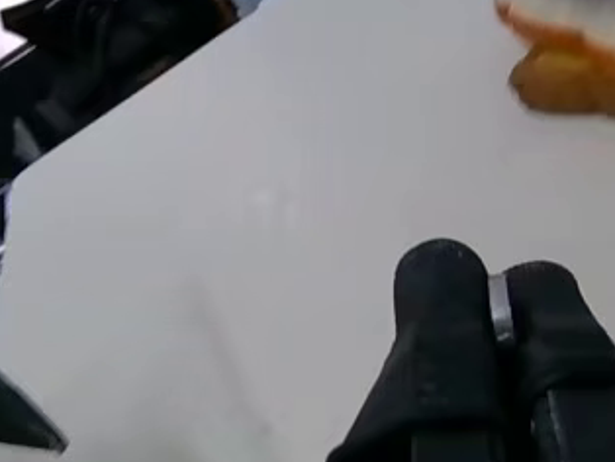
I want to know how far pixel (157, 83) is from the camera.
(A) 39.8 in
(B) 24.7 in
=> B
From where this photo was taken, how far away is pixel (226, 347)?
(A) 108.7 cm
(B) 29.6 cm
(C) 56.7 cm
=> B
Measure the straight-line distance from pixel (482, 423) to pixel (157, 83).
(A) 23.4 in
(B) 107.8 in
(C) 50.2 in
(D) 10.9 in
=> A
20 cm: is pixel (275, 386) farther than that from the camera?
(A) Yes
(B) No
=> A
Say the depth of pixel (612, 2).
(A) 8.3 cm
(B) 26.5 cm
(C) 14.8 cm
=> B
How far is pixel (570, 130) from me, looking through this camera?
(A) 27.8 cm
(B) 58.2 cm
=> A
